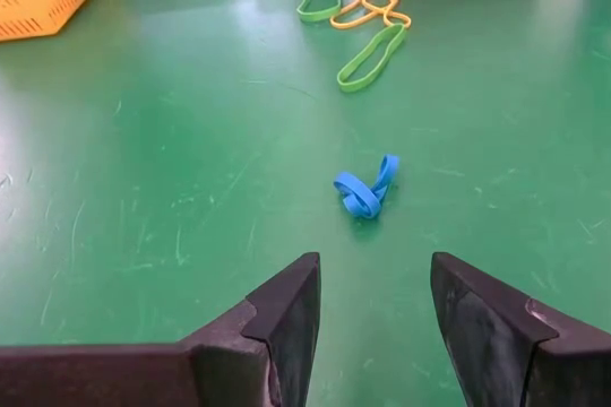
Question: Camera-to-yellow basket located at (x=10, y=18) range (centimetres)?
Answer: 33.9

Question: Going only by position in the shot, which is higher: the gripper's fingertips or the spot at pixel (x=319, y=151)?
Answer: the spot at pixel (x=319, y=151)

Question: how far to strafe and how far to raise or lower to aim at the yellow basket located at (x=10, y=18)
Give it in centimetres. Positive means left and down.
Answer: [31.9, -10.5]

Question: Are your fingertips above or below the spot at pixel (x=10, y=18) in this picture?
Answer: below

